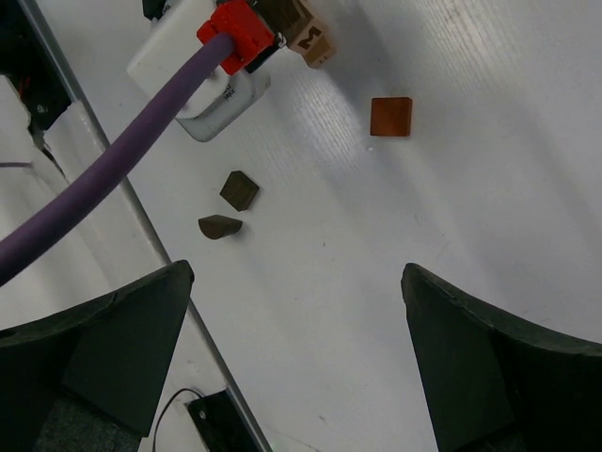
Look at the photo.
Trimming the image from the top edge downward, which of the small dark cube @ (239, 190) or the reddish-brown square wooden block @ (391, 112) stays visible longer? the small dark cube
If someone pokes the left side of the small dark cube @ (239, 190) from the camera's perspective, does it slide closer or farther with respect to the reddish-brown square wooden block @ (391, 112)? closer
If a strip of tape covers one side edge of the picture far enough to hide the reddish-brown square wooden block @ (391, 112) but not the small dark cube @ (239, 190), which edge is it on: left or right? right
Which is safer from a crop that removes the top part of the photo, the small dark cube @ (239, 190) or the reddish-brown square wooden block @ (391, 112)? the small dark cube
